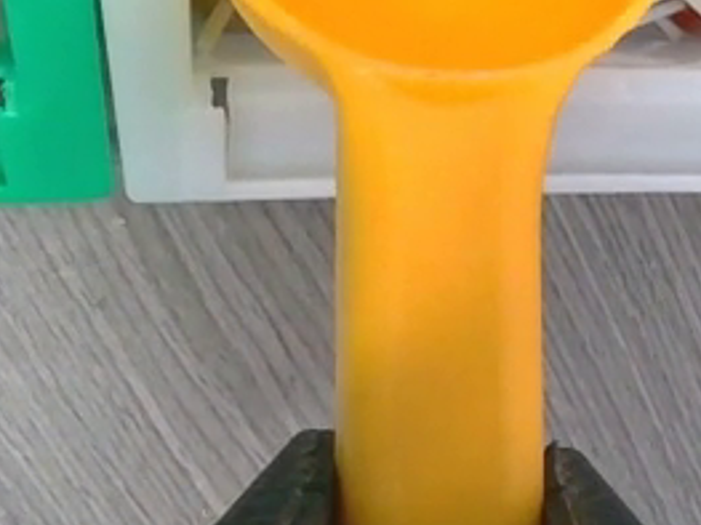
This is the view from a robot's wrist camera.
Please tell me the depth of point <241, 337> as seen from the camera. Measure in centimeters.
Point <241, 337> sits about 21.8 centimeters away.

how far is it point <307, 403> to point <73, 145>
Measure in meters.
Close to 0.076 meters.

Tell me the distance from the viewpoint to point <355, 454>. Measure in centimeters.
Its depth is about 12.0 centimeters.

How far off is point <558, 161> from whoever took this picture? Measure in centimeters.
I'd estimate 18.4 centimeters.

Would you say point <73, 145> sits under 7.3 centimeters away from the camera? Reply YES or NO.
NO

